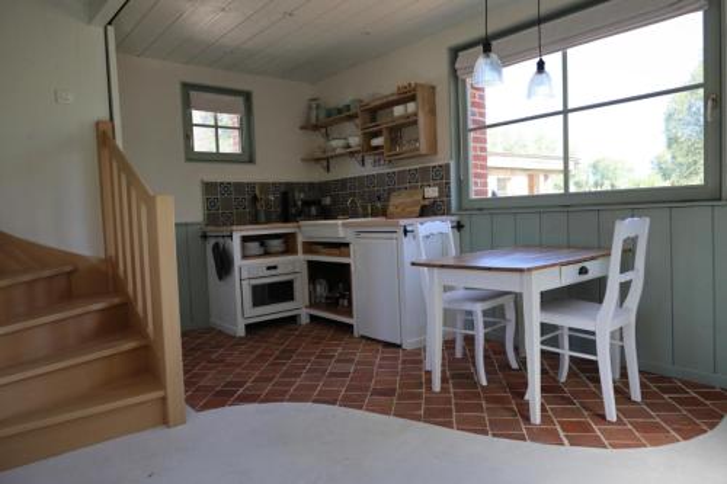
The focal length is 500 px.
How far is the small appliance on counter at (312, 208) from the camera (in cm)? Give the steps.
Edges: (300, 209), (322, 209)
Actual span: about 23.0 cm
Span in the image = 322 - 300 = 22 px
Depth = focal length * actual span / span in the image = 500 * 23.0 / 22 = 522.7 cm
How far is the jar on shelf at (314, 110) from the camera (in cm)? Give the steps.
Edges: (315, 96), (313, 124)
Actual span: about 28.2 cm
Span in the image = sqrt((315 - 313)^2 + (124 - 96)^2) = 28 px
Depth = focal length * actual span / span in the image = 500 * 28.2 / 28 = 503.6 cm
